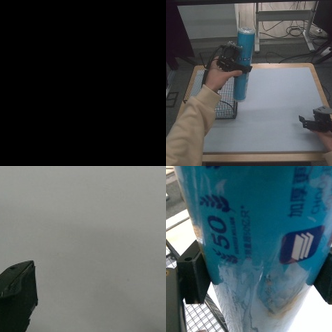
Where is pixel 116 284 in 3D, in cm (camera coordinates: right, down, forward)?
(2.4, 2.5, 14.2)

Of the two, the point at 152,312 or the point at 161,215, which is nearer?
the point at 152,312

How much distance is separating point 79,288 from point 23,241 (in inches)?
2.47

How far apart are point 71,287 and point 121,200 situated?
0.319 ft

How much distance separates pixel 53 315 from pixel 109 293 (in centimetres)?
3.9

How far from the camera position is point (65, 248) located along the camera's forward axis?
0.538 feet

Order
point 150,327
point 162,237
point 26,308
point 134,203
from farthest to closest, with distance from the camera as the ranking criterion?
point 134,203 → point 162,237 → point 150,327 → point 26,308

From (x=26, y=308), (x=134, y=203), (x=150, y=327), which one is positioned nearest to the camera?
(x=26, y=308)

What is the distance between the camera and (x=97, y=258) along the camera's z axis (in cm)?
15.6

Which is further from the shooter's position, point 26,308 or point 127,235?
point 127,235

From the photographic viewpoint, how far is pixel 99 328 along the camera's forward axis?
12.5cm

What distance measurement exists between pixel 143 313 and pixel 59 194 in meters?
0.135

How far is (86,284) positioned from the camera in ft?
0.471

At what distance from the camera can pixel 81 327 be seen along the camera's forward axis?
126 mm

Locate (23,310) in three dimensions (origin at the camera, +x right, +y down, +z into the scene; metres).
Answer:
(-0.024, 0.025, 0.085)

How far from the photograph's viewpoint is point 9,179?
224 millimetres

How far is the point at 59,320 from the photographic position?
130mm

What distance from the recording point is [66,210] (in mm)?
189

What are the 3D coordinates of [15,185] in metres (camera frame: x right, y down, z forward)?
(-0.067, -0.063, 0.217)

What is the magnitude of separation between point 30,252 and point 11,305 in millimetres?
91

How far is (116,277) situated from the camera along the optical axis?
145 mm

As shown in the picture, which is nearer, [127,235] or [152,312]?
[152,312]
